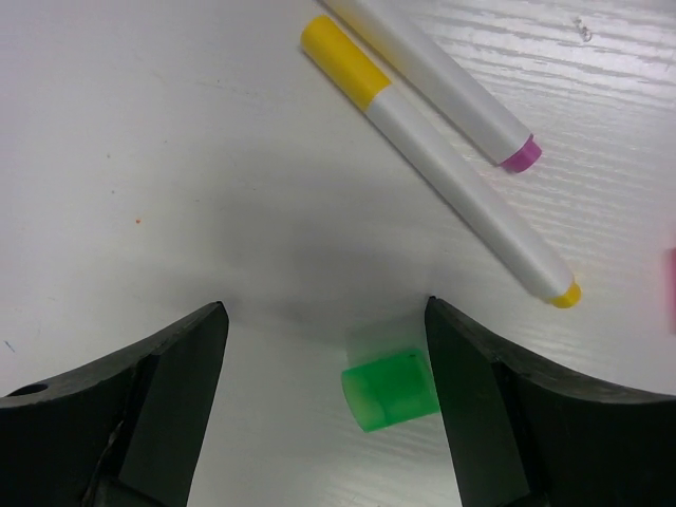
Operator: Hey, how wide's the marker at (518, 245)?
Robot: 1.2 cm, roughly.
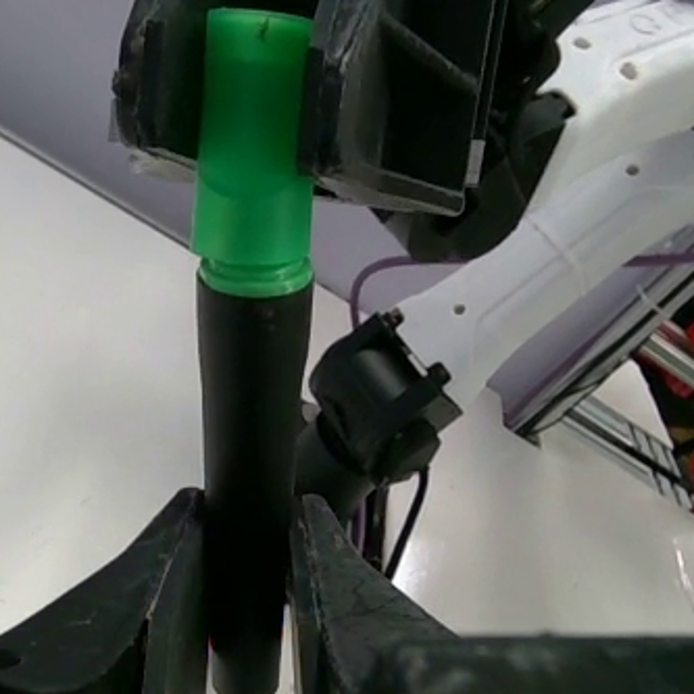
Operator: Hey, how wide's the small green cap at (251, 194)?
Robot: 1.2 cm, roughly.
